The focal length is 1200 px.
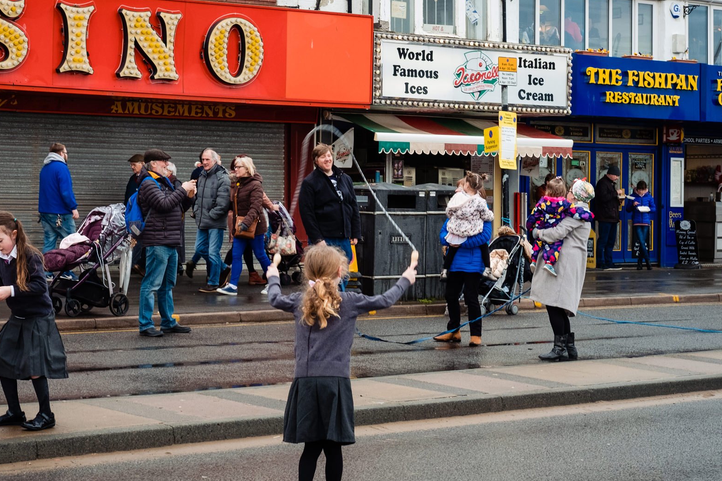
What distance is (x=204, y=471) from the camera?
7311mm

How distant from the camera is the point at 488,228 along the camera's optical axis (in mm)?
13449

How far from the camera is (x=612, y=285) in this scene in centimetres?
2094

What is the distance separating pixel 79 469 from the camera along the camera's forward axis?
7278 mm

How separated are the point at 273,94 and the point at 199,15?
1904 millimetres

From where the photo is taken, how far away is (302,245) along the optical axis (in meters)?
20.4

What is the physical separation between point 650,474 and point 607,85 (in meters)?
18.9

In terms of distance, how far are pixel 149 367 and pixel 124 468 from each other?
3.50 m

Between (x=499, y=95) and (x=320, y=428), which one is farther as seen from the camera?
(x=499, y=95)

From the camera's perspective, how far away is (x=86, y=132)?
19.7m

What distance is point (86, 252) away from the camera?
43.2ft

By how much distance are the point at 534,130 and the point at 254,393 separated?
1640 centimetres

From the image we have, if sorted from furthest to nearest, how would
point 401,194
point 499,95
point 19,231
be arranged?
point 499,95 → point 401,194 → point 19,231

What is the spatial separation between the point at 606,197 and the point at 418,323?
10916mm

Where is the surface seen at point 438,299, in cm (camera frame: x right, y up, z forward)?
(105, -81, 1639)

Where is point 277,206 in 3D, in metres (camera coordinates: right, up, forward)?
(-1.23, 0.49, 17.64)

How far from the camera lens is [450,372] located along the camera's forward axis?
10.8 metres

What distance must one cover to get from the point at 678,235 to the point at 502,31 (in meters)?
6.11

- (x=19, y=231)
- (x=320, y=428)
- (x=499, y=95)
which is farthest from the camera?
(x=499, y=95)

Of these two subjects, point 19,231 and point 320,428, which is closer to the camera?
point 320,428

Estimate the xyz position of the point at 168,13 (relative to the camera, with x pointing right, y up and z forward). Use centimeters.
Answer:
(-313, 370, 1942)

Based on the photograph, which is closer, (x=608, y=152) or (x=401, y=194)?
(x=401, y=194)

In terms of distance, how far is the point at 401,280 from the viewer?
6.50 m
